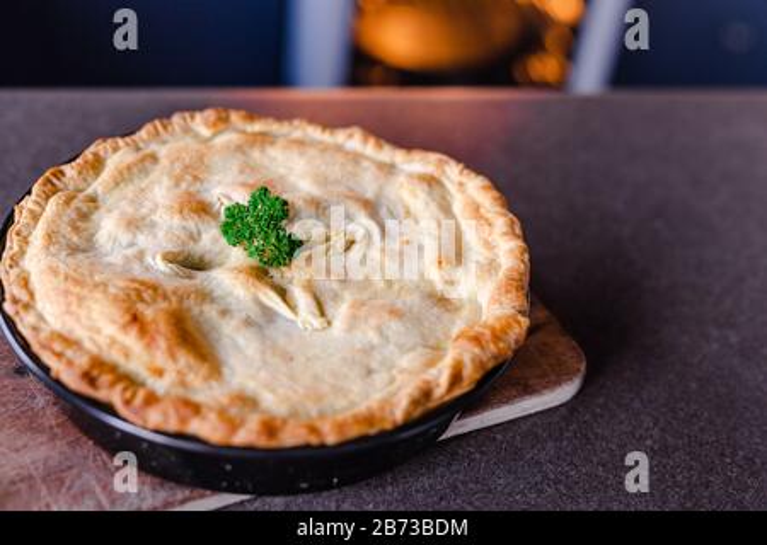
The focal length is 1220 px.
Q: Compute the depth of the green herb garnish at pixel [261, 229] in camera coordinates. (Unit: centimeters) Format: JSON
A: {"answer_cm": 61.4}
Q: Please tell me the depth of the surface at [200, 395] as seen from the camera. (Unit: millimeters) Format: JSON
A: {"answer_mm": 543}
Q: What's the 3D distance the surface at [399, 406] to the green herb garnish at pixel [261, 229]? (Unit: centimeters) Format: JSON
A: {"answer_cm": 12.7}
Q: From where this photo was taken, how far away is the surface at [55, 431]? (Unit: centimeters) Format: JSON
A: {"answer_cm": 57.9}
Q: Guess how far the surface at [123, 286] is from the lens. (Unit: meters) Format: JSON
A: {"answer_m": 0.576}
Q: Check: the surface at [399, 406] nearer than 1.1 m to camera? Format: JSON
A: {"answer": true}
